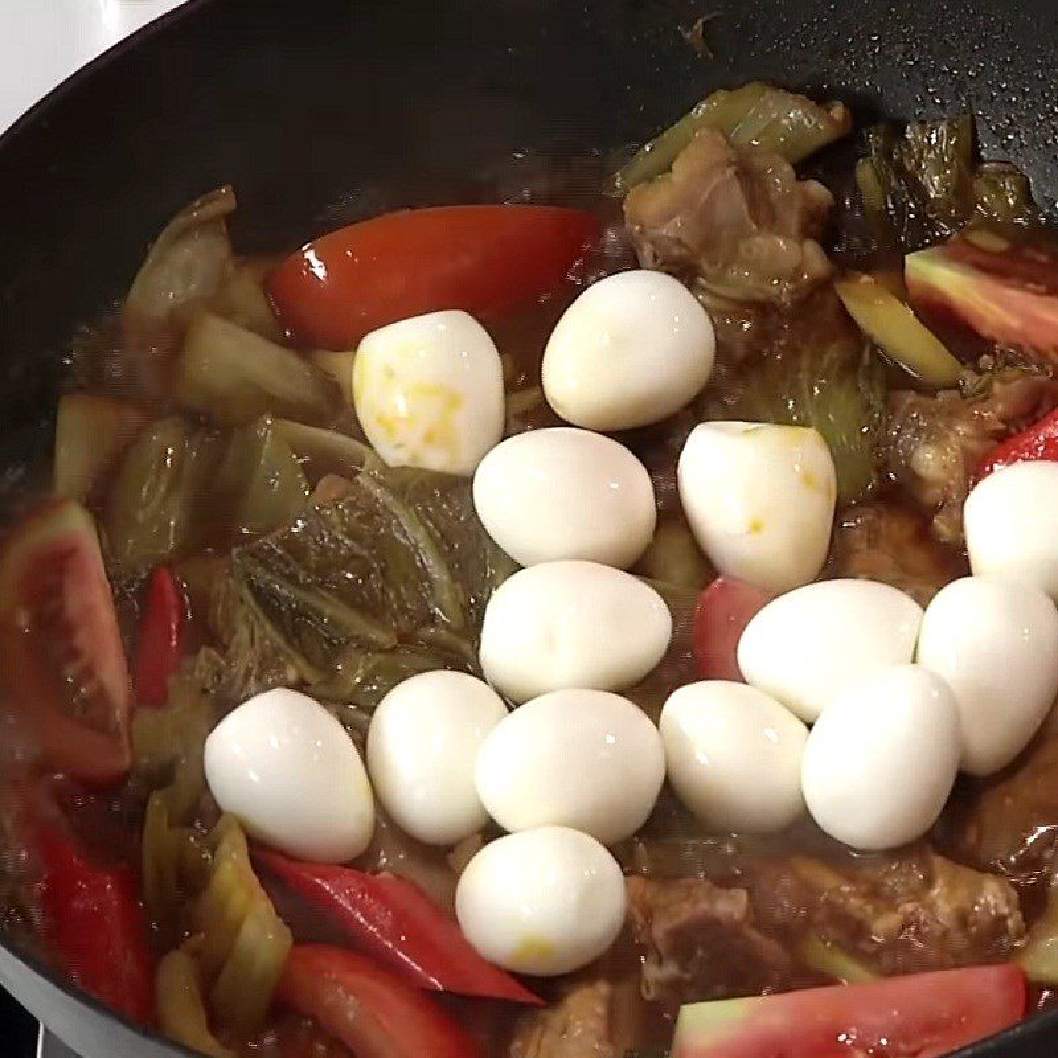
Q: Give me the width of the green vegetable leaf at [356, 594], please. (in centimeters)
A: 3.2 centimeters
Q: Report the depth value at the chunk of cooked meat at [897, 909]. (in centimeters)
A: 35.2 centimeters
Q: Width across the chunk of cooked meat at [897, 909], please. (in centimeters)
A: 1.9 centimeters
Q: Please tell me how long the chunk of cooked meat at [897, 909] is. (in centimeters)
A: 4.1 centimeters
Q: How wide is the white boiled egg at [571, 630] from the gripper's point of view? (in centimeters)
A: 2.0 centimeters
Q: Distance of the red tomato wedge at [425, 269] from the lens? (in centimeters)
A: 42.4 centimeters
